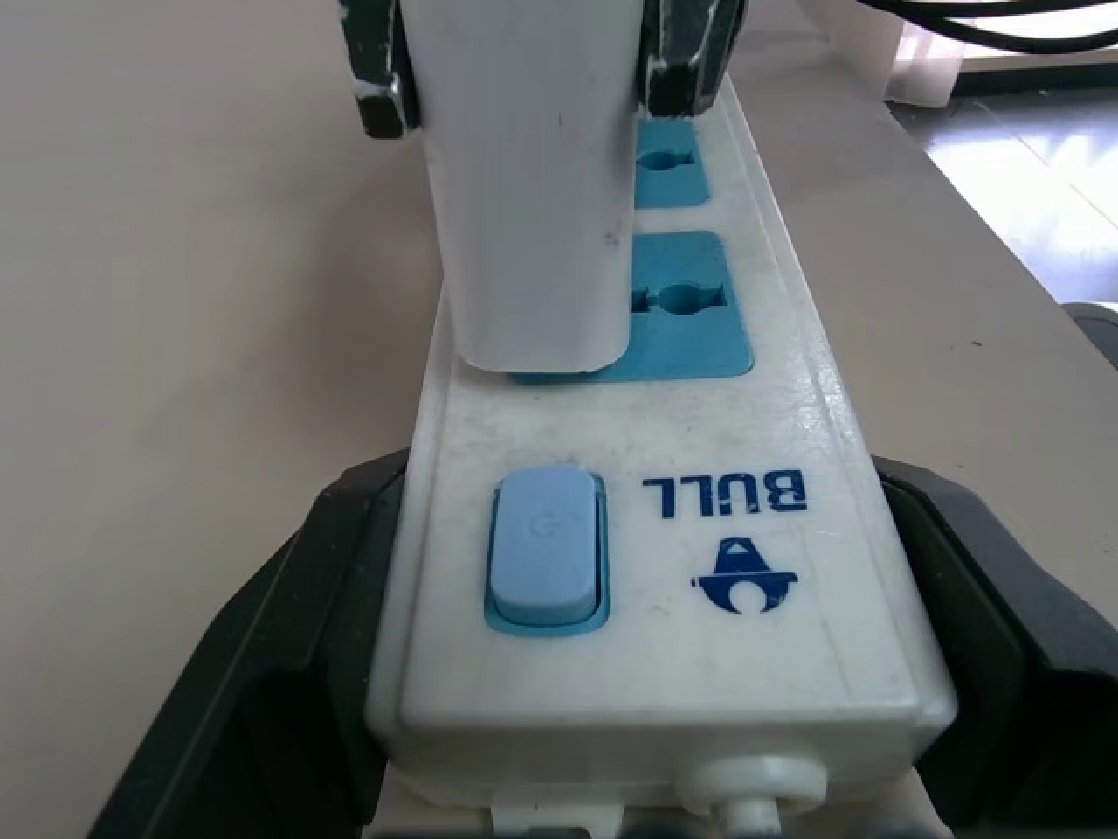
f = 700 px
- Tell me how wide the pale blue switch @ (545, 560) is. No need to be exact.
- Something like 1 centimeter.
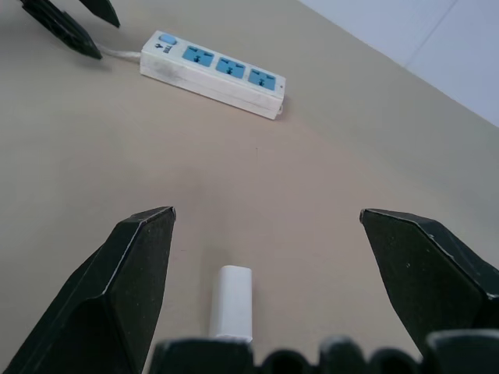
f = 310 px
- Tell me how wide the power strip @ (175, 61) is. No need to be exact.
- Something like 5 centimeters.
